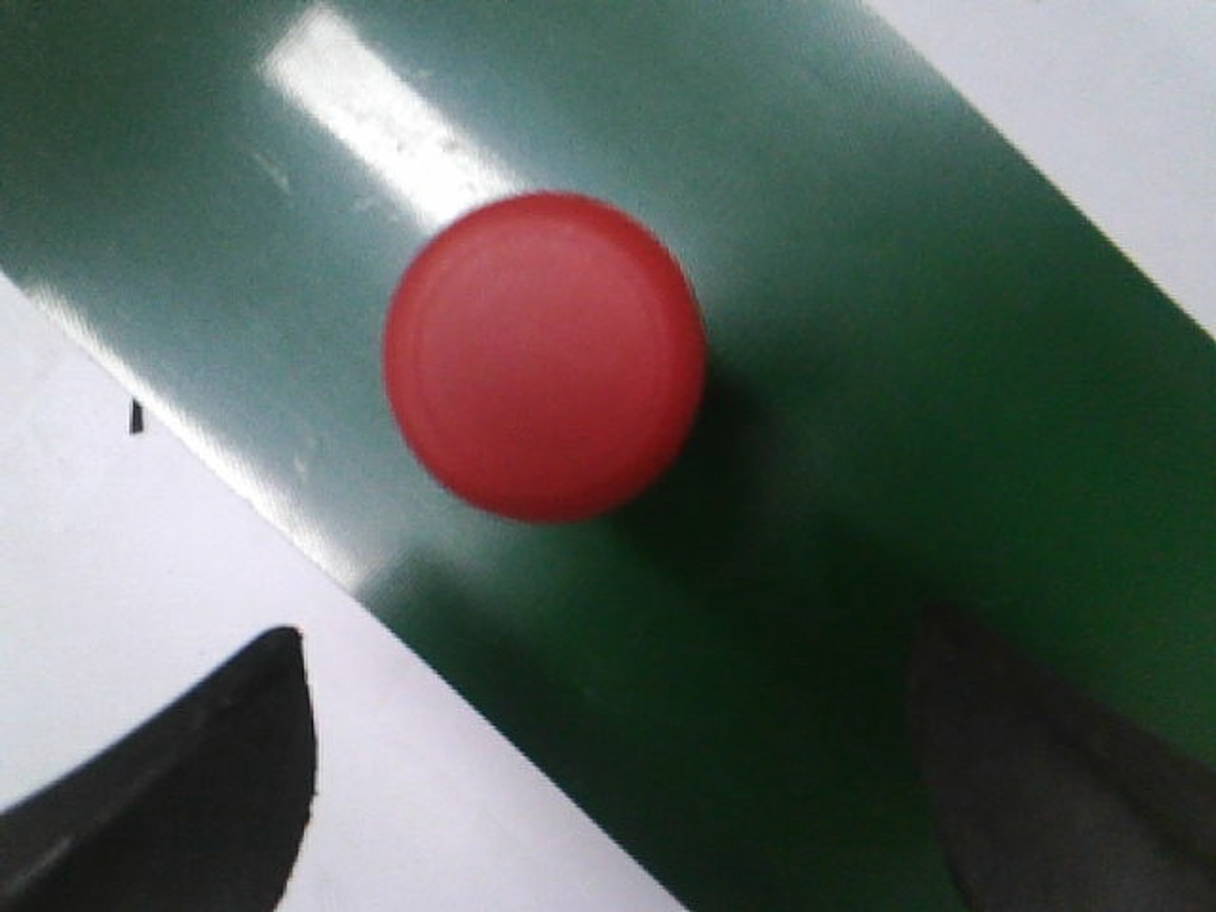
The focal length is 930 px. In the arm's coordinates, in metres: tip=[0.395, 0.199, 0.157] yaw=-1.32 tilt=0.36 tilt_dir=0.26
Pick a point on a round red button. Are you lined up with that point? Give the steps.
Round red button: pixel (546, 337)
Going straight down, the gripper lands at: (624, 598)
Offset right in the picture ≈ -0.007 m
Offset up in the picture ≈ 0.042 m
Picture right, in the arm's axes = (cos(yaw), sin(yaw)) = (cos(-1.32), sin(-1.32)) = (0.248, -0.969)
Picture up, in the arm's axes = (-sin(yaw), cos(yaw)) = (0.969, 0.248)
Move = offset right × picture right + offset up × picture up = -0.007 × (0.248, -0.969) + 0.042 × (0.969, 0.248) = (0.039, 0.017) m
Target = tip + move = (0.395, 0.199) + (0.039, 0.017) = (0.434, 0.216) m
Distance to move = √(0.039² + 0.017²) = 0.043 m
Lined up (within 0.02 m)? 0.043 ≥ 0.02, so no
